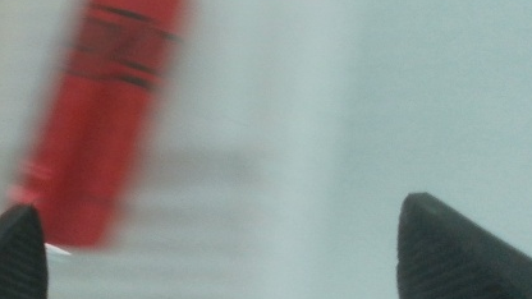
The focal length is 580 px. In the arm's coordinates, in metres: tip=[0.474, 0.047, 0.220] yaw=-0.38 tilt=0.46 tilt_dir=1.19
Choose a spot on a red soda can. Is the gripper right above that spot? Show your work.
Red soda can: pixel (108, 100)
Spot straight below the gripper: (216, 176)
Offset right in the picture ≈ -0.050 m
Offset up in the picture ≈ 0.041 m
Picture right, in the arm's axes = (cos(yaw), sin(yaw)) = (cos(-0.38), sin(-0.38)) = (0.929, -0.371)
Picture up, in the arm's axes = (-sin(yaw), cos(yaw)) = (0.371, 0.929)
Move = offset right * picture right + offset up * picture up = -0.050 * (0.929, -0.371) + 0.041 * (0.371, 0.929) = (-0.031, 0.057) m
New position = tip + move = (0.474, 0.047) + (-0.031, 0.057) = (0.443, 0.104) m
Length of the move = sqrt((-0.031)^2 + 0.057^2) = 0.065 m
Lined up (within 0.02 m)? 0.065 >= 0.02, so no
